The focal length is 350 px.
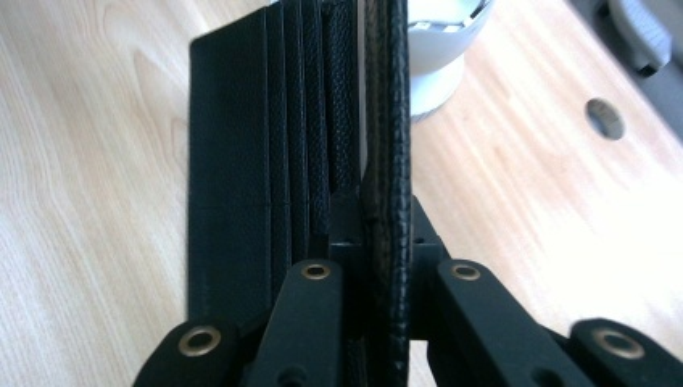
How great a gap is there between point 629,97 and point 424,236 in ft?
1.457

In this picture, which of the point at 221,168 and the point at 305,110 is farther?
the point at 221,168

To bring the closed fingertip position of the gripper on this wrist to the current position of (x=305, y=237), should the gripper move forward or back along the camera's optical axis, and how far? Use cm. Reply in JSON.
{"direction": "forward", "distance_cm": 3.5}

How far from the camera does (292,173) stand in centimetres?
15.7

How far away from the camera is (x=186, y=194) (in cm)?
21.2

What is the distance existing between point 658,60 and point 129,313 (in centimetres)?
189.4

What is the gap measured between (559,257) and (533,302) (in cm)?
4.9

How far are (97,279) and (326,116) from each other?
149 millimetres

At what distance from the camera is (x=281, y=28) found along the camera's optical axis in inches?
6.44

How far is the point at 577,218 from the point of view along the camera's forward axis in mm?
300

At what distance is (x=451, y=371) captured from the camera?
65 mm

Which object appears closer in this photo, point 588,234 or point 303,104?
point 303,104

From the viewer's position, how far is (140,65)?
233 millimetres

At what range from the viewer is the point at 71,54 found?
8.74 inches

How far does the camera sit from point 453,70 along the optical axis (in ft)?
0.991

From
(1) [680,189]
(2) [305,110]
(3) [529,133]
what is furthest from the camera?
(1) [680,189]

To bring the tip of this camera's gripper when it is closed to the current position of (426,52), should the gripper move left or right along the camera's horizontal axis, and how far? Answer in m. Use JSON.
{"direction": "right", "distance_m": 0.043}

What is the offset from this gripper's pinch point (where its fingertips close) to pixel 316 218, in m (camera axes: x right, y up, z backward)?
(-0.019, -0.004, -0.033)

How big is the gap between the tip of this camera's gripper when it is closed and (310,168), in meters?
0.047

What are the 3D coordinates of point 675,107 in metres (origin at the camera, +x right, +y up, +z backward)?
(1.363, 0.349, -1.419)

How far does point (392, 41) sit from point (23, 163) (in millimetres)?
222

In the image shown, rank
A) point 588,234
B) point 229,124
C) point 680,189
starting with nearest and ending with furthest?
point 229,124
point 588,234
point 680,189

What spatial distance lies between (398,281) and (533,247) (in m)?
0.250

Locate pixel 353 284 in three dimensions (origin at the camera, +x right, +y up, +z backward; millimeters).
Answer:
(3, -21, -81)

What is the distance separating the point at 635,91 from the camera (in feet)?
1.293

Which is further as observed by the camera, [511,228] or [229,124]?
[511,228]

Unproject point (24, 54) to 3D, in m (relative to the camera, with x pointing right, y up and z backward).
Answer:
(-0.193, 0.085, -0.213)
